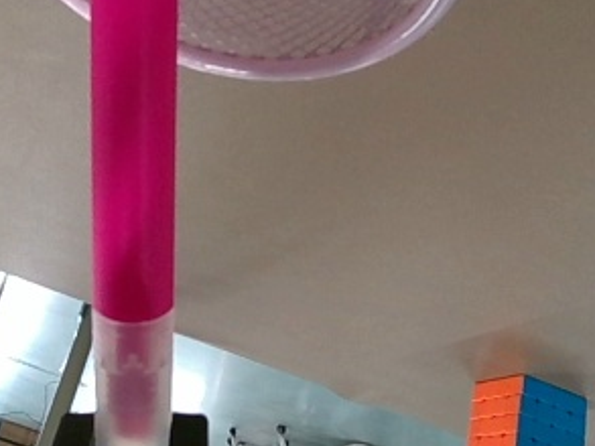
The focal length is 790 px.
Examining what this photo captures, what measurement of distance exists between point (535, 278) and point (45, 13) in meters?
0.308

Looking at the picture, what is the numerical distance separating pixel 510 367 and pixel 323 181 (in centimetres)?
29.1

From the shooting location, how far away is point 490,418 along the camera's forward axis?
647 millimetres

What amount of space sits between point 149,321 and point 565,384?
1.850 feet

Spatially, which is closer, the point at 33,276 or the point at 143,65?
the point at 143,65

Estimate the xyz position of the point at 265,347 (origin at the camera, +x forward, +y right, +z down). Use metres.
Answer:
(0.738, -0.032, 0.114)

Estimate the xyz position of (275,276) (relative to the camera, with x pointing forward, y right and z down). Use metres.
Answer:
(0.560, -0.017, 0.037)

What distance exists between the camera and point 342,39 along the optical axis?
0.552ft

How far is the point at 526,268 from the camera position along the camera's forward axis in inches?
18.22

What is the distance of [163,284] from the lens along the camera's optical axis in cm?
13.2

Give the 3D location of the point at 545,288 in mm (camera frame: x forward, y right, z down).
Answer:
(481, 140, 37)

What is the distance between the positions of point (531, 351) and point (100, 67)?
1.713 feet

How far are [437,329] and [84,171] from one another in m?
0.278

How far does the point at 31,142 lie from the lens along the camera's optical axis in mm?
440

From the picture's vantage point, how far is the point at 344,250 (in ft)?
1.615

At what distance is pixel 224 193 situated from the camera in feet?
1.480

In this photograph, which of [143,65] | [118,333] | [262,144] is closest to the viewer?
[143,65]

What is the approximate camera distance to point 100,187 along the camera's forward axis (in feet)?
0.399

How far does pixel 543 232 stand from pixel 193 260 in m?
0.245

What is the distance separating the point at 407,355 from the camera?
0.665 meters

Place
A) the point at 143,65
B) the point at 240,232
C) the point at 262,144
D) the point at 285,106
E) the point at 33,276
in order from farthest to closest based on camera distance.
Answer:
the point at 33,276
the point at 240,232
the point at 262,144
the point at 285,106
the point at 143,65

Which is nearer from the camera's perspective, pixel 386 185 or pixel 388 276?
pixel 386 185
